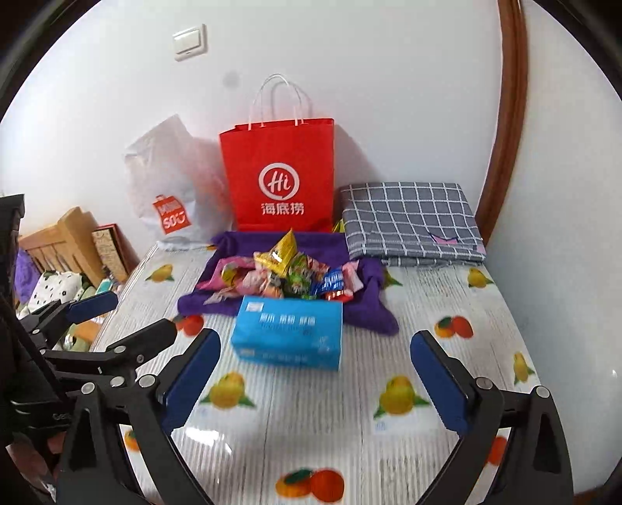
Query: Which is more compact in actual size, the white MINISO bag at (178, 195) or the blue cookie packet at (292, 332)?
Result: blue cookie packet
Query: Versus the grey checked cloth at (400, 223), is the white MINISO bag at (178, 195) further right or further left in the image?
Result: left
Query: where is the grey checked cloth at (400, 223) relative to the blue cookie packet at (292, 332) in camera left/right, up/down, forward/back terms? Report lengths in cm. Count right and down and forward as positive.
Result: 22.3, -18.3, 20.2
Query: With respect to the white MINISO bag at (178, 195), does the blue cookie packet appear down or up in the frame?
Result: down
